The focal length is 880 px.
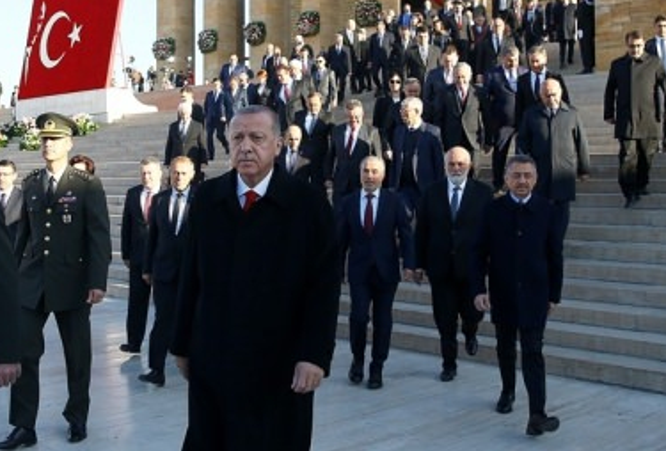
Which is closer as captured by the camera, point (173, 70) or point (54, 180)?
point (54, 180)

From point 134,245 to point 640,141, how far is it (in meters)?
5.04

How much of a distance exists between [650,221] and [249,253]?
668cm

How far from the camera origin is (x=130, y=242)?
7523mm

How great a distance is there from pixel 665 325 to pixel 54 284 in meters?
4.54

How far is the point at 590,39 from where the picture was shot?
14.9 meters

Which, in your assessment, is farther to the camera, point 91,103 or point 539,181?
point 91,103

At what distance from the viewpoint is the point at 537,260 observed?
5.47m

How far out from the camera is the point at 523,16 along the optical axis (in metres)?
18.3

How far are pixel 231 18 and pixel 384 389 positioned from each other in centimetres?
2572

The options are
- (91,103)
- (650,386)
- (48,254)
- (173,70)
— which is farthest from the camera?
(173,70)

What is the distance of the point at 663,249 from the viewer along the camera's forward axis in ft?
26.2

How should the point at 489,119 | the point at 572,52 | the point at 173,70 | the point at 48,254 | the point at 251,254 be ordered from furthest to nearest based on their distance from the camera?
the point at 173,70 → the point at 572,52 → the point at 489,119 → the point at 48,254 → the point at 251,254

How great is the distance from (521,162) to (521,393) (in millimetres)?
1761

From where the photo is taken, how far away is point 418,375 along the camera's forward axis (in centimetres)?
688

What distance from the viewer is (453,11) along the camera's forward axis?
17.4 m

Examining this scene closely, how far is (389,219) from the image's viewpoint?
22.3 feet

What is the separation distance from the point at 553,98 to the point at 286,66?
625 centimetres

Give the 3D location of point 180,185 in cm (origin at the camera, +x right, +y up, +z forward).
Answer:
(-119, 31, 680)

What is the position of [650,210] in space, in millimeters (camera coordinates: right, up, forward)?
(3101, 161, 8889)

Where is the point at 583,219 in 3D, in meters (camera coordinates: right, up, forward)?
(2.54, 0.08, 9.23)

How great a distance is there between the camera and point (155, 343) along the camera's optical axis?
6690 millimetres
